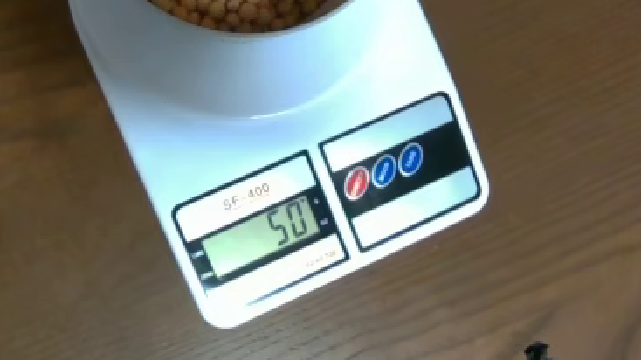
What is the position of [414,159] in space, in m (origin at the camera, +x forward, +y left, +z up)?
(0.275, -0.044, 0.009)

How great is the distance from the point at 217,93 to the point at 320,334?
0.424 feet

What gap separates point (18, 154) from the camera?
0.249 metres

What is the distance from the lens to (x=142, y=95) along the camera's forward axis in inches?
9.47

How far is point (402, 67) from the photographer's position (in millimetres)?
273

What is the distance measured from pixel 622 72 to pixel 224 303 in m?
0.246

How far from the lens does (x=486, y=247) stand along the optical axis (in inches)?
11.88

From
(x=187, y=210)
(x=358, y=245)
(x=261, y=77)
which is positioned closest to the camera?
(x=261, y=77)

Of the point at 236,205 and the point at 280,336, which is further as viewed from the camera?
the point at 280,336

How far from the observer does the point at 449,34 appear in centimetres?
30.5

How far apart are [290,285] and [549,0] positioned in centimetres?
20.6

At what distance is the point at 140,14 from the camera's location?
209 mm

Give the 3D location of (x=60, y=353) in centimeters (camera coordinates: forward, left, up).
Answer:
(24.8, 12.0, -8.0)

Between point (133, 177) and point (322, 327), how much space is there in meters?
0.117

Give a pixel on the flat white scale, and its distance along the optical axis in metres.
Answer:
[156, 121], 0.242 metres

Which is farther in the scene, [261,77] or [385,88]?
[385,88]

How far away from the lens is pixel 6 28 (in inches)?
9.89

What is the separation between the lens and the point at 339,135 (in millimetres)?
265
